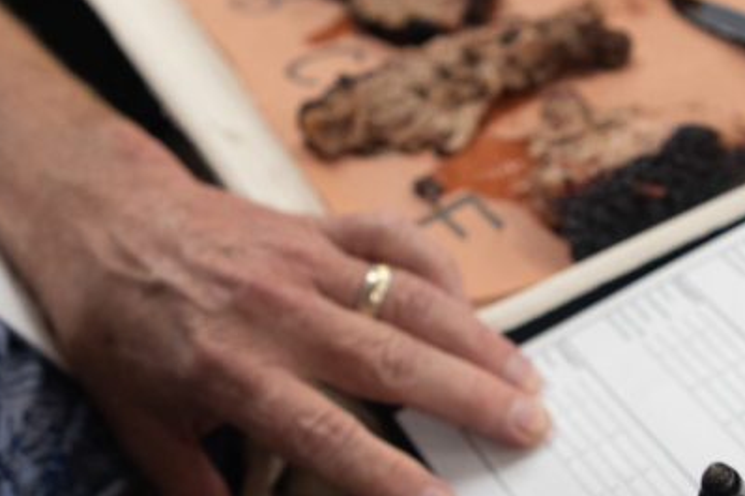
Q: depth from camera for the charred brisket slice at pixel x=457, y=85
A: Roughly 580mm
Q: At what distance from the camera does the white tray at pixel x=266, y=160 appear?
A: Roughly 572mm
Q: Where along the depth axis is pixel x=354, y=244, counting from the camera?
A: Roughly 500mm
Q: Using depth, how far is the charred brisket slice at pixel x=457, y=85 from the white tray at pixel x=266, y=160?
A: Roughly 88mm
